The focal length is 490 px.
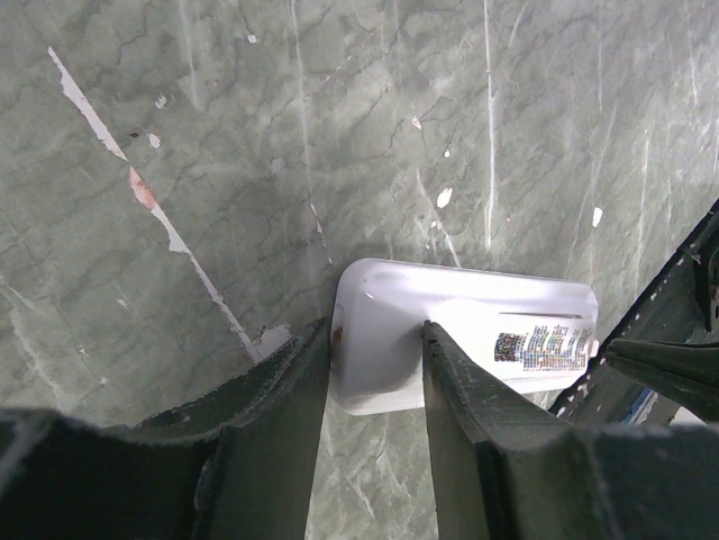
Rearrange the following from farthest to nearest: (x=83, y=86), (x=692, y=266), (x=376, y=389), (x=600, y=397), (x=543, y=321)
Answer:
(x=692, y=266) > (x=600, y=397) > (x=543, y=321) > (x=376, y=389) > (x=83, y=86)

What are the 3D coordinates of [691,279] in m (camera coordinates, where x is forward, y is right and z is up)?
(0.315, 0.228, -0.007)

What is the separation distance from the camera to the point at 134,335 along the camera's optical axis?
0.405ft

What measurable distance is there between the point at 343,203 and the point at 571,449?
122mm

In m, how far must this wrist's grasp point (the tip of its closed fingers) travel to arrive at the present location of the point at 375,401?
0.02

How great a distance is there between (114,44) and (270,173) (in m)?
0.04

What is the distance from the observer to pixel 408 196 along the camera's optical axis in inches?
6.45

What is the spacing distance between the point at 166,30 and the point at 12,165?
4.4 cm

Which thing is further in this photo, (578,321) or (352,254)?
(578,321)

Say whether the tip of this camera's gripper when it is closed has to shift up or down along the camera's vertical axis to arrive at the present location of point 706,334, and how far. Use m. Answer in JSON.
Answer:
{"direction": "down", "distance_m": 0.030}

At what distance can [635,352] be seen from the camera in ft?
0.54

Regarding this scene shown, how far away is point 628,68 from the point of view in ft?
0.74

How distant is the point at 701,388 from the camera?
0.458ft

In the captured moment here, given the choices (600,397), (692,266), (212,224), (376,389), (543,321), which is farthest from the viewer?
(692,266)

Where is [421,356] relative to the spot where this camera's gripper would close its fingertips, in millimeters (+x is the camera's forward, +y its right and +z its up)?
(6, 15, -9)

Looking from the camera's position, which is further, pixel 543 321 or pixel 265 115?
pixel 543 321

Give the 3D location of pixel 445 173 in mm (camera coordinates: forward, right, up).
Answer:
(171, 31, 34)

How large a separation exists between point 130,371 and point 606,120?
0.730ft

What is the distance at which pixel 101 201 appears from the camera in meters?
0.11

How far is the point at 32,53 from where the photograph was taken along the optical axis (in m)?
0.10

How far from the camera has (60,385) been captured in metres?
0.12

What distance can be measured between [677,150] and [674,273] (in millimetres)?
79

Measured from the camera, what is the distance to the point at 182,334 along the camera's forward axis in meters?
0.13

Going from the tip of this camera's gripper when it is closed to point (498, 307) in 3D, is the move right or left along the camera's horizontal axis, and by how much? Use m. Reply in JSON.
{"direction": "right", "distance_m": 0.044}

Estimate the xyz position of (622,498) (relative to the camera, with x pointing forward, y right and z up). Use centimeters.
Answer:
(3.0, 1.7, -1.5)

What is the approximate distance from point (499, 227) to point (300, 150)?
0.303 ft
